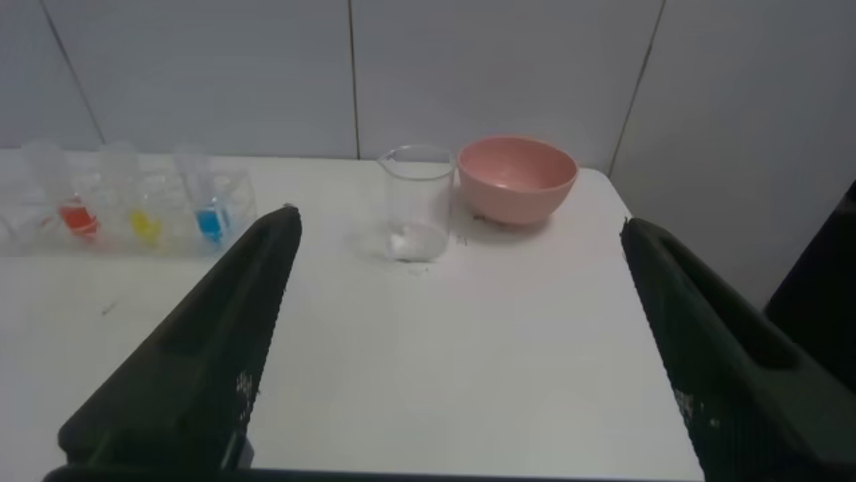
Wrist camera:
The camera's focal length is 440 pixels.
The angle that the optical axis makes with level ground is 37°.
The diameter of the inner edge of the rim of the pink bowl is 14 cm.
